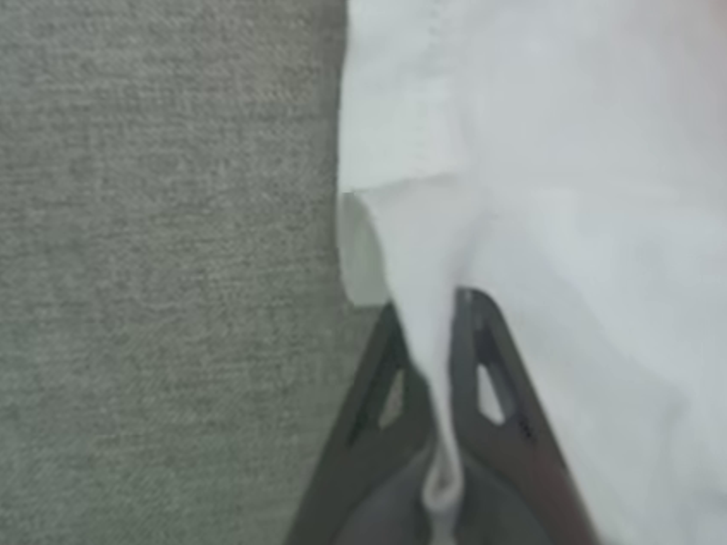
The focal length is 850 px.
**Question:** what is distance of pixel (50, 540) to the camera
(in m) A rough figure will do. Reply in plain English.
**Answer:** Pixel (50, 540) lies at roughly 0.13m from the camera.

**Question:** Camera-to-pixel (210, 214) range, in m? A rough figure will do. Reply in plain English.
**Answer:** The estimated depth of pixel (210, 214) from the camera is 0.13m.

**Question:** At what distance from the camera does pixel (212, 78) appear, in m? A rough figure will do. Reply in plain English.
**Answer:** The scene depth at pixel (212, 78) is 0.13m.

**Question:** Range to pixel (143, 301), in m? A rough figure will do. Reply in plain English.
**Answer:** In this image, the depth of pixel (143, 301) is roughly 0.13m.

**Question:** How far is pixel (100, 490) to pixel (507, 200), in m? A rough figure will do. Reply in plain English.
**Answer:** The distance separating pixel (100, 490) and pixel (507, 200) is roughly 0.08m.

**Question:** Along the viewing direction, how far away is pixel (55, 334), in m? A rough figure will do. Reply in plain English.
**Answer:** Pixel (55, 334) lies at roughly 0.13m from the camera.

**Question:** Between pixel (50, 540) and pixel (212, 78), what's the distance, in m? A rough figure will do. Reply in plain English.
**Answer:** Going straight from pixel (50, 540) to pixel (212, 78) covers 0.07m.

